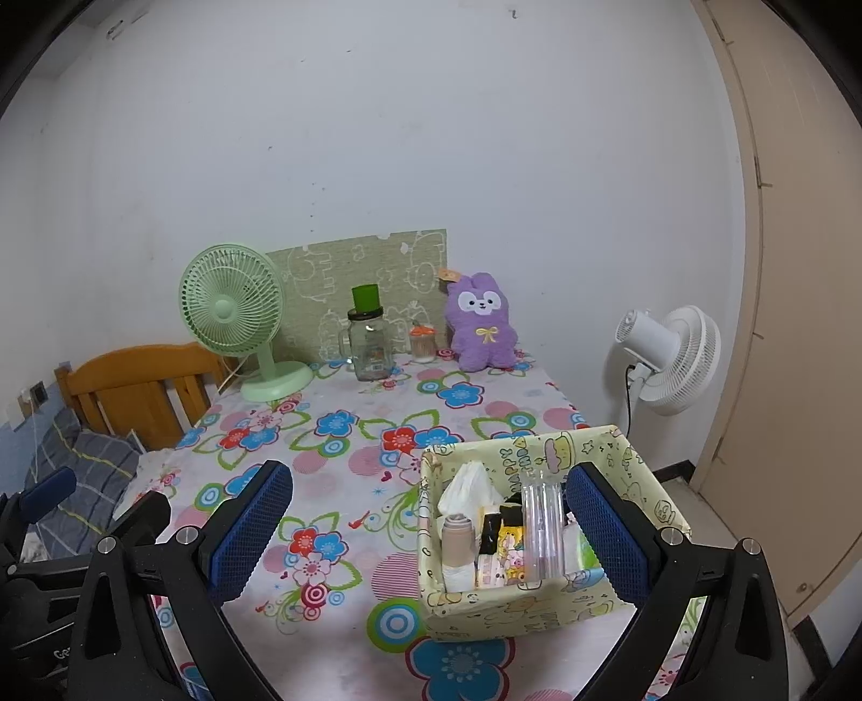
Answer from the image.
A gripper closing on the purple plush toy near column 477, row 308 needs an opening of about 11.9 centimetres.
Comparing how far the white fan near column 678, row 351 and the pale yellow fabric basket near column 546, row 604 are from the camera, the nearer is the pale yellow fabric basket.
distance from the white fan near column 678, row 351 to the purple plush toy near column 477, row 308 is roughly 49.4 centimetres
